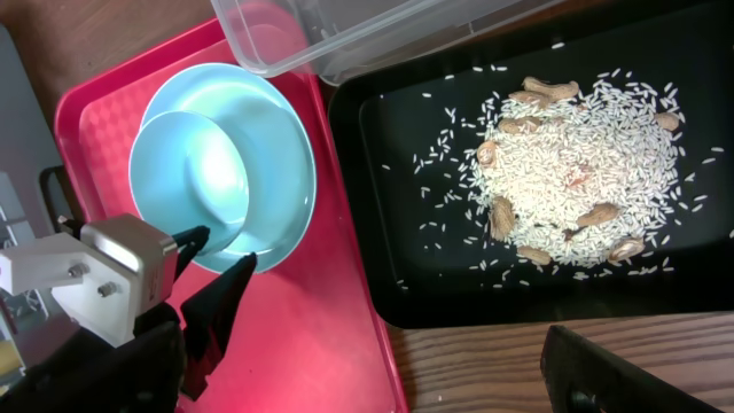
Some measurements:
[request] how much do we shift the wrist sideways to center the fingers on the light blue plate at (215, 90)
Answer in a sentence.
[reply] Measured sideways from the fingers, the position of the light blue plate at (215, 90) is 0.128 metres to the left.
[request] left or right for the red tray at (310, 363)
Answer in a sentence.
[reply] Horizontally, the red tray is offset from the gripper to the left.
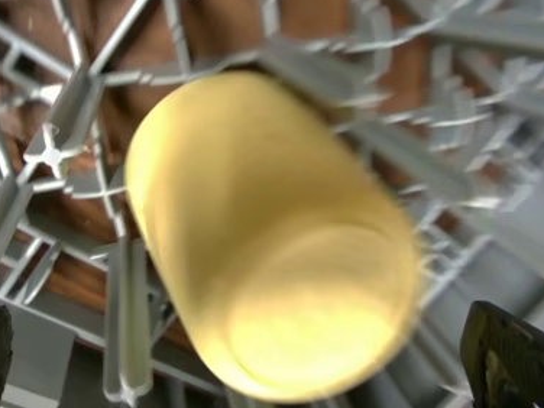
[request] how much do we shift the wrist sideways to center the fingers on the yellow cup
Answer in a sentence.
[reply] Measured sideways from the fingers, the position of the yellow cup is 0.010 metres to the right.
